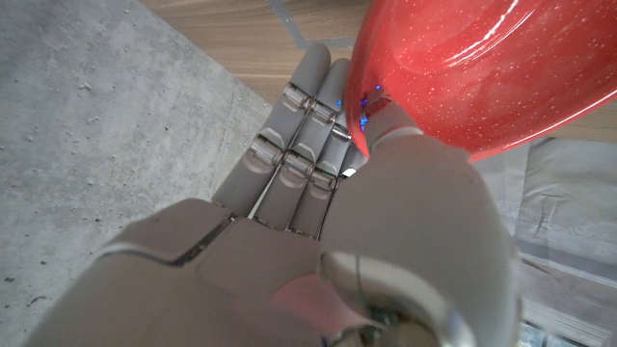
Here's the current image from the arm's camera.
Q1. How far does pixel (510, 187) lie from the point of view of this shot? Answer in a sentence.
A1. In this image, the depth of pixel (510, 187) is roughly 38.9 centimetres.

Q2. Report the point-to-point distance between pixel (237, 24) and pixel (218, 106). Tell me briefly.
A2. Straight-line distance, pixel (237, 24) to pixel (218, 106): 18.7 centimetres.

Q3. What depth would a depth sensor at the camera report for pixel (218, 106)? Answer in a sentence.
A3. The camera sees pixel (218, 106) at a depth of 45.3 centimetres.

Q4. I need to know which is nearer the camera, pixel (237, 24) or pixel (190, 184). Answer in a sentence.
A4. The nearer to the camera, of pixel (237, 24) and pixel (190, 184), is pixel (237, 24).

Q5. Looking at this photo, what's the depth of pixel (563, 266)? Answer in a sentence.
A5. The z-distance from the camera to pixel (563, 266) is 34.2 centimetres.

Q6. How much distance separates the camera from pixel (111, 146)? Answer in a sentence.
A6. Measured from the camera, pixel (111, 146) is 31.1 centimetres away.

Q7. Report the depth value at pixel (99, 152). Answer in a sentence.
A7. The z-distance from the camera to pixel (99, 152) is 30.1 centimetres.

